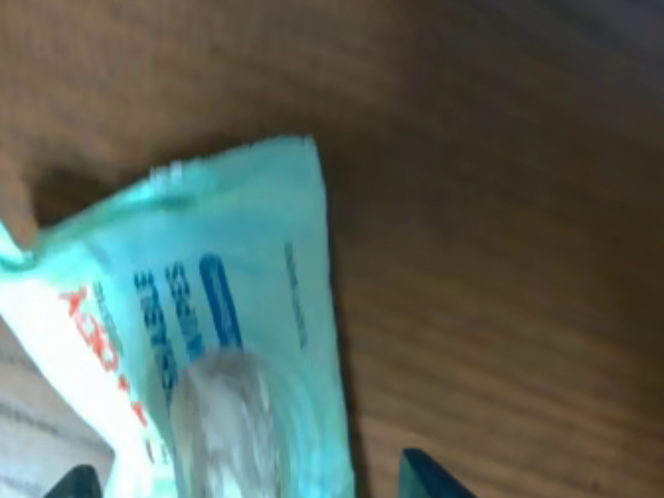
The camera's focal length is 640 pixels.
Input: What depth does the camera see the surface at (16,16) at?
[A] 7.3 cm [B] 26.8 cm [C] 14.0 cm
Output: [C]
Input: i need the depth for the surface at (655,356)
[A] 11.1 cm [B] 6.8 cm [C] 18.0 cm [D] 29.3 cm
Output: [C]
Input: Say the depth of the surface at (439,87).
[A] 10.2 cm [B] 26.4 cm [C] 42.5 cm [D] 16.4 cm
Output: [D]
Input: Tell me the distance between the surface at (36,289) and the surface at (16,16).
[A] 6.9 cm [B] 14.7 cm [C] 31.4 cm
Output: [A]
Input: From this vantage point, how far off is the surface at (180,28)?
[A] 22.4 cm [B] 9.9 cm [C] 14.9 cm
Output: [C]
